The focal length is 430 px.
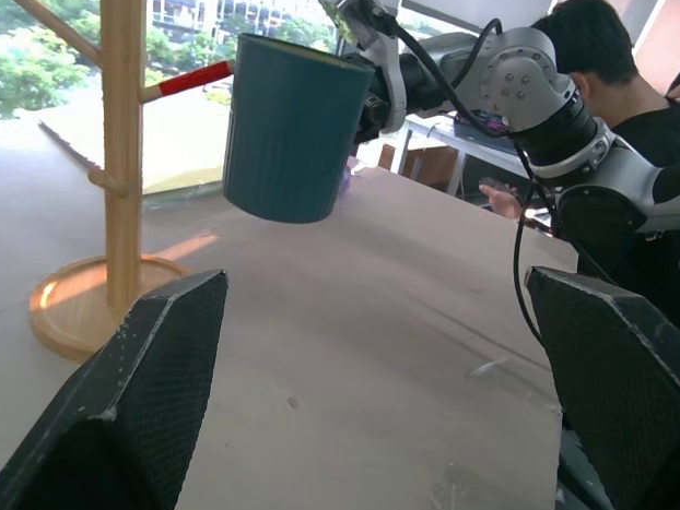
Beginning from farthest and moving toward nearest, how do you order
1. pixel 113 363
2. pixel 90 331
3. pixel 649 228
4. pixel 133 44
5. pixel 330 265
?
pixel 330 265 → pixel 649 228 → pixel 90 331 → pixel 133 44 → pixel 113 363

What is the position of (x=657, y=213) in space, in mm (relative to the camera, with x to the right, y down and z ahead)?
(250, -33, 336)

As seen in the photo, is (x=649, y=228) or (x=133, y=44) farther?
(x=649, y=228)

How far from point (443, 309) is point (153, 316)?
1.314ft

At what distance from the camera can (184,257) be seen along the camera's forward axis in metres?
0.411

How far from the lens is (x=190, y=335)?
77 mm

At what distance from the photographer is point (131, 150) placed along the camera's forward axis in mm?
261

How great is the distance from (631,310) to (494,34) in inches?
12.97

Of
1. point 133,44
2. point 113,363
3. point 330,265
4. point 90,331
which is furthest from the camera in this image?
point 330,265

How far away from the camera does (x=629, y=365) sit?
0.065 meters

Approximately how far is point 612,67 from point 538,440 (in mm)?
756

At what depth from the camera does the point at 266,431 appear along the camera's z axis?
0.861 ft

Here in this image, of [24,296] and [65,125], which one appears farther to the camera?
[65,125]

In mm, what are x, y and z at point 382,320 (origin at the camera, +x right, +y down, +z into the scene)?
(39, 61, 400)

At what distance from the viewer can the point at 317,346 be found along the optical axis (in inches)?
13.60

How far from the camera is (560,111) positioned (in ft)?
1.087

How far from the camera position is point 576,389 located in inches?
3.15

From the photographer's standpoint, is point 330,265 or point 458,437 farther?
point 330,265

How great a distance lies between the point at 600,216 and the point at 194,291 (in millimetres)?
369

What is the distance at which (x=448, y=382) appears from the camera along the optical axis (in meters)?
0.348

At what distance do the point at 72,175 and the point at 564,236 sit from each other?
0.538m

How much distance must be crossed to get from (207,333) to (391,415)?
24.5 cm

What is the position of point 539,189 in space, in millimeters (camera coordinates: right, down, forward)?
(181, -60, 392)
